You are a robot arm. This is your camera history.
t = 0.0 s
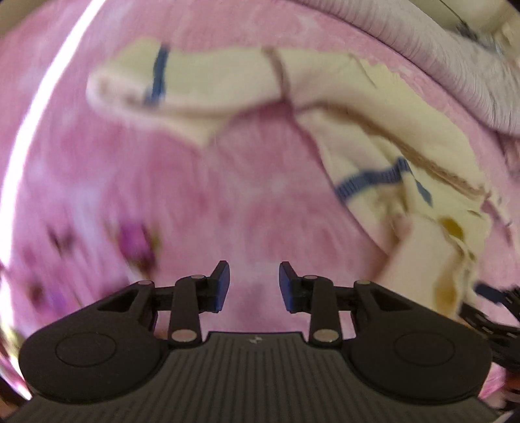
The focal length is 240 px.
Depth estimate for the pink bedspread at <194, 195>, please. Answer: 200 millimetres
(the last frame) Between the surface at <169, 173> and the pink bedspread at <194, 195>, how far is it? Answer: 30 millimetres
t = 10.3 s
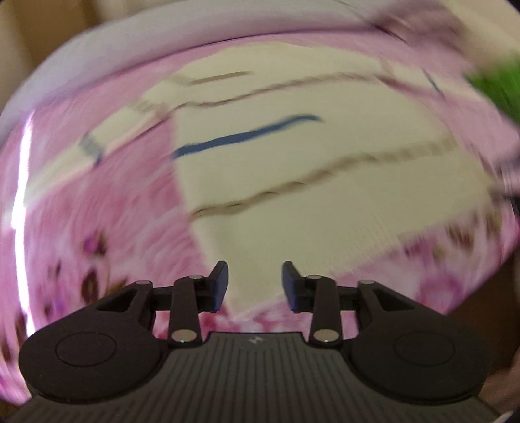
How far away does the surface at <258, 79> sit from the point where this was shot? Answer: 446 millimetres
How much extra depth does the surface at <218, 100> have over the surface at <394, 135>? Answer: 96 millimetres
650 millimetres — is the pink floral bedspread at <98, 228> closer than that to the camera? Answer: yes
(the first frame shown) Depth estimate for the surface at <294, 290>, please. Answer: 103 millimetres
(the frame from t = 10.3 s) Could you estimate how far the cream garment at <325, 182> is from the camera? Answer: 264 millimetres
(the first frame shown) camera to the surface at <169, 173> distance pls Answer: 200 millimetres
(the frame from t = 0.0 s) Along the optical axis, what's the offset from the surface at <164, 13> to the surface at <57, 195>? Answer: -142 millimetres
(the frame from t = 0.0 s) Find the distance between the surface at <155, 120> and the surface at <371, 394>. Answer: 253 millimetres
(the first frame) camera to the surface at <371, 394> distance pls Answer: 37 millimetres
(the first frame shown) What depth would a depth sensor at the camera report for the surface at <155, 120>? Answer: 214 millimetres
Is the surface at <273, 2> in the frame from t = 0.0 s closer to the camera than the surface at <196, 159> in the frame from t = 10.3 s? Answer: no
